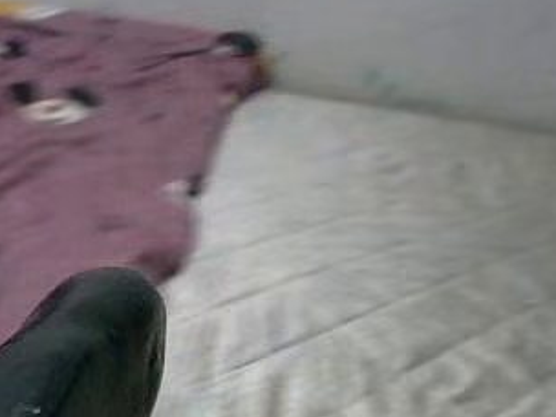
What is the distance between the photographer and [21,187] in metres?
0.973

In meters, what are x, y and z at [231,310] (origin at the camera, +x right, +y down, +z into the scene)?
(-0.049, 0.110, 0.805)

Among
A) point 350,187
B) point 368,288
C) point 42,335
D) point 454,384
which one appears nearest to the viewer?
point 42,335

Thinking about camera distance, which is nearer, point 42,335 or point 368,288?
point 42,335

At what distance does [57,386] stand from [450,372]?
2.358ft

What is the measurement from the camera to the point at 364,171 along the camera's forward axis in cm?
119.6

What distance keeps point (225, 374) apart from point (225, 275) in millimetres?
179

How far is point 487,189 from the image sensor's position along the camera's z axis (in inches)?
46.60

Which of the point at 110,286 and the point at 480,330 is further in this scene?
the point at 480,330

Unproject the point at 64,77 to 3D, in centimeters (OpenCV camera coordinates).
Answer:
(-34.8, -21.3, 128.9)

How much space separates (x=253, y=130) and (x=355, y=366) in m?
0.638

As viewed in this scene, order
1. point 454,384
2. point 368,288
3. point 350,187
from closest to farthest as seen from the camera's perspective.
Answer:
1. point 454,384
2. point 368,288
3. point 350,187

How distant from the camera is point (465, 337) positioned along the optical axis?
80.1 cm

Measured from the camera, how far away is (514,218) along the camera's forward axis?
43.29 inches

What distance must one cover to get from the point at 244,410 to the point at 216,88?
2.652ft

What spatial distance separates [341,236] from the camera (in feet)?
3.226

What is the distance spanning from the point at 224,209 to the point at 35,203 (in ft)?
0.769

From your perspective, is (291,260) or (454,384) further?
(291,260)

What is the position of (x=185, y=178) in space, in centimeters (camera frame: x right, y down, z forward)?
(-12.5, -4.0, 104.8)

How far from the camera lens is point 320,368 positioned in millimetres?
731

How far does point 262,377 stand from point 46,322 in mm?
642

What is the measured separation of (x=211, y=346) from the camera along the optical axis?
745 mm

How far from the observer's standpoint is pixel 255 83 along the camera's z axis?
4.806ft
